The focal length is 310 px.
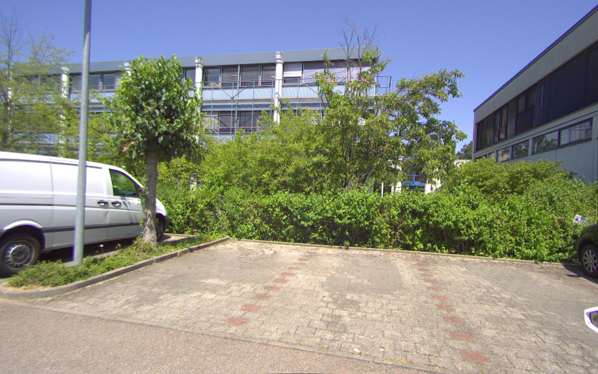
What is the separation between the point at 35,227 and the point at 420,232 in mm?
7887

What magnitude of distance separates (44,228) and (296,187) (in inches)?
226

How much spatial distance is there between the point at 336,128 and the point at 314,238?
3002mm

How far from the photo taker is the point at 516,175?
43.2 feet

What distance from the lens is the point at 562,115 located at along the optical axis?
15.1m

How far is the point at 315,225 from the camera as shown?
27.7ft

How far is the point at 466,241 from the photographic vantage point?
7897 mm

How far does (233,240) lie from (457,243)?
5937 millimetres

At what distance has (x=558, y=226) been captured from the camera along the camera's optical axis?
23.6ft

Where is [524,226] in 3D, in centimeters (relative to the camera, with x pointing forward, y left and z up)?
(733, -532, -85)

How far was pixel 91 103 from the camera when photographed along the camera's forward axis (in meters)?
24.3

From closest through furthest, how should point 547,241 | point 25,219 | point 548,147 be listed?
point 25,219 → point 547,241 → point 548,147

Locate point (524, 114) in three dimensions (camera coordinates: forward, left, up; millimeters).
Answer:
(19068, -13883, 4439)

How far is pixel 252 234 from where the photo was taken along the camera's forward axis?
8854 mm

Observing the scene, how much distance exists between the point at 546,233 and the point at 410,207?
315 cm

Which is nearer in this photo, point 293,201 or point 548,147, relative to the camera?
point 293,201

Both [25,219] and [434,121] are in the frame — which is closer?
[25,219]

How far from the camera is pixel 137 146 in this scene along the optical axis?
5.52 metres

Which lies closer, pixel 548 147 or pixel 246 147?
pixel 246 147

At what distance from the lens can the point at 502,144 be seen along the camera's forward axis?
22337 mm

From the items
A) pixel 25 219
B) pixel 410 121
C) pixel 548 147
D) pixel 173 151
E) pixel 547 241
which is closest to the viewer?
pixel 25 219

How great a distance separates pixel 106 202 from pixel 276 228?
14.0 ft

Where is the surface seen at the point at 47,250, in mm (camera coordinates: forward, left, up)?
(6481, 5360, -1238)
